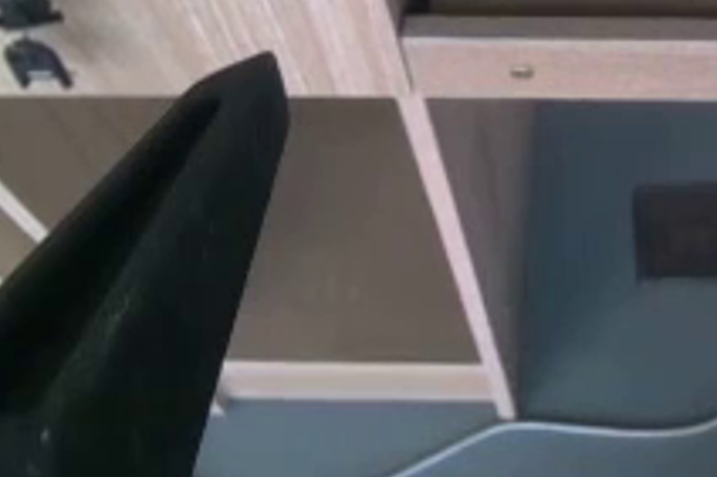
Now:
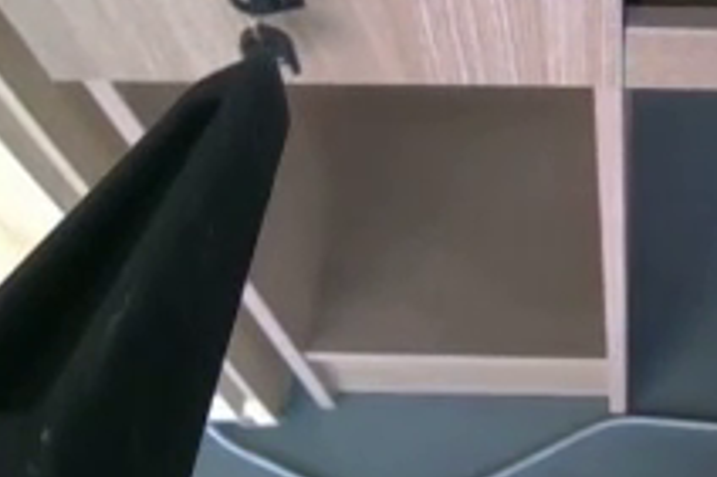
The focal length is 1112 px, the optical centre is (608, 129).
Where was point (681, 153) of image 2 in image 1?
[582, 159]
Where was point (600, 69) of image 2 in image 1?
[385, 79]
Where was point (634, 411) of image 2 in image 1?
[524, 416]
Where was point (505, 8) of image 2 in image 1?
[275, 20]
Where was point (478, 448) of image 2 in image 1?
[367, 455]
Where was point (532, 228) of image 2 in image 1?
[418, 234]
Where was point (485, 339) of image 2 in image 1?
[365, 347]
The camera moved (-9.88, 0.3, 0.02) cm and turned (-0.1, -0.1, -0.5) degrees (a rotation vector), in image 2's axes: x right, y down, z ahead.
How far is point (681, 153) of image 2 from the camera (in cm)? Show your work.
Match in image 1: (582, 159)
Lens distortion: small
Without the rotation = (582, 159) rotated by (0.1, 0.1, 0.5) degrees = (584, 157)
Parallax in x = 584 - 681 = -97 px
Pixels from centre = 584 - 608 = -24 px
Depth = (focal length * move right - pixels from centre * move ahead) / parallax = (1112 * (-9.88) - (-24) * 0.02) / (-97) = (-10986.56 - (-0.48)) / (-97) = -10986.08 / (-97) = 113.3 cm
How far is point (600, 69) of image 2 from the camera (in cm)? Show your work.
Match in image 1: (385, 79)
Lens distortion: small
Without the rotation = (385, 79) rotated by (0.1, 0.1, 0.5) degrees = (387, 75)
Parallax in x = 387 - 600 = -213 px
Pixels from centre = 387 - 608 = -221 px
Depth = (focal length * move right - pixels from centre * move ahead) / parallax = (1112 * (-9.88) - (-221) * 0.02) / (-213) = (-10986.56 - (-4.42)) / (-213) = -10982.14 / (-213) = 51.6 cm
